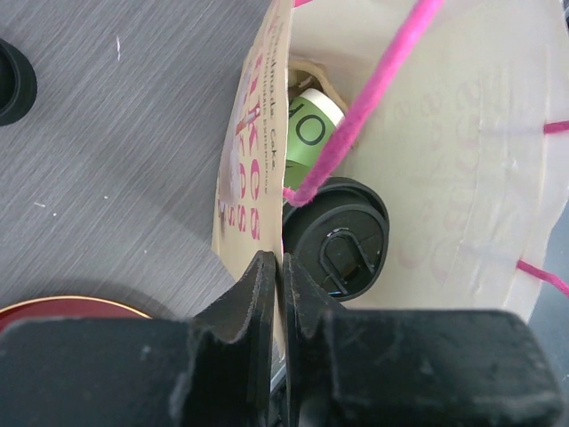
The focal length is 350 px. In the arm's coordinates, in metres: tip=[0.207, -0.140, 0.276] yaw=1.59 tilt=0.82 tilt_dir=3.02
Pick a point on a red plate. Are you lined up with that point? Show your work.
Red plate: at (72, 306)
Going straight down, the gripper lands at: (245, 216)
Offset right in the image ≈ -0.186 m
Offset up in the image ≈ -0.093 m
Image right, in the arm's axes = (cos(yaw), sin(yaw)) = (cos(1.59), sin(1.59)) = (-0.019, 1.000)
Image up, in the arm's axes = (-sin(yaw), cos(yaw)) = (-1.000, -0.019)
Move = offset right × image right + offset up × image up = -0.186 × (-0.019, 1.000) + (-0.093) × (-1.000, -0.019) = (0.097, -0.184) m
Target = tip + move = (0.207, -0.140) + (0.097, -0.184) = (0.304, -0.324) m
Length of the move = √(0.097² + (-0.184)²) = 0.208 m
Lined up (within 0.02 m)? 0.208 ≥ 0.02, so no
